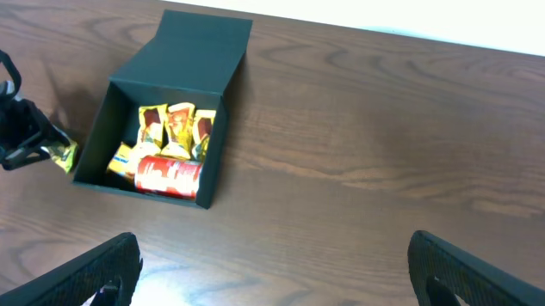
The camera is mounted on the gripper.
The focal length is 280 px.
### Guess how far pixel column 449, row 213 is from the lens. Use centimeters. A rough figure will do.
48

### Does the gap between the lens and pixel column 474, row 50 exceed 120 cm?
No.

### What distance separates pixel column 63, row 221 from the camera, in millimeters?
471

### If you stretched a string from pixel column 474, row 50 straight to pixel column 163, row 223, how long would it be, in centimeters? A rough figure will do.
71

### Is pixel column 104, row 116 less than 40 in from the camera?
Yes.

